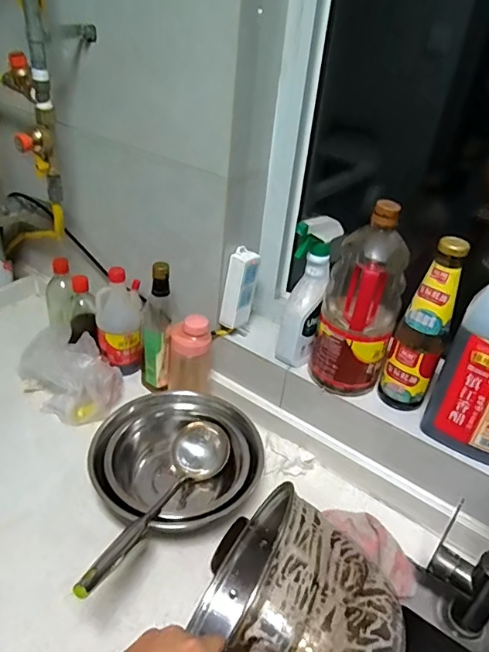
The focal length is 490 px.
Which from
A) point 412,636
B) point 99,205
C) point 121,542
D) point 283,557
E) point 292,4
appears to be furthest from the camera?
point 99,205

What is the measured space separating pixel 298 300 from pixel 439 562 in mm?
396

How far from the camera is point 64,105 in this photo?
868 mm

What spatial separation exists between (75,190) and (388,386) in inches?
27.25

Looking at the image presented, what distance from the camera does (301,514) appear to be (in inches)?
18.15

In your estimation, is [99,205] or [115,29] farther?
[99,205]

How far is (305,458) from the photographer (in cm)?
80.8

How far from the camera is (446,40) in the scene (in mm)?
2099

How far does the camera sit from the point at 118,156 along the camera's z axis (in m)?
0.898

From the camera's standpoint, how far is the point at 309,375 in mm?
796

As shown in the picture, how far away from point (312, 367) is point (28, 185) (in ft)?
2.380

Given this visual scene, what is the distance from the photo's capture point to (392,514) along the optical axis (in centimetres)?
75.6

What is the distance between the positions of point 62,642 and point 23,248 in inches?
33.01

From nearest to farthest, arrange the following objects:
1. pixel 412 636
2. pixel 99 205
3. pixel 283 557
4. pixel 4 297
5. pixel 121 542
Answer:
pixel 283 557, pixel 121 542, pixel 412 636, pixel 99 205, pixel 4 297

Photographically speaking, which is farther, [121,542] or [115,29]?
[115,29]

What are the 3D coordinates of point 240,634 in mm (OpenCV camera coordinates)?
(-3, 235, 372)

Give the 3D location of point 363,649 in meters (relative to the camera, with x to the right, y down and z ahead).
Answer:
(0.096, 0.262, 0.396)

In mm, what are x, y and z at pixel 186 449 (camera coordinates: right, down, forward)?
(-93, 198, 786)

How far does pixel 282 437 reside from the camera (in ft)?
2.749

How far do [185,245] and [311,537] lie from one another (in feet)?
1.841

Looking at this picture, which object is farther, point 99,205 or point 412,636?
point 99,205

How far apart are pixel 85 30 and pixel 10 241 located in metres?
0.519

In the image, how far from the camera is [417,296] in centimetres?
67.2
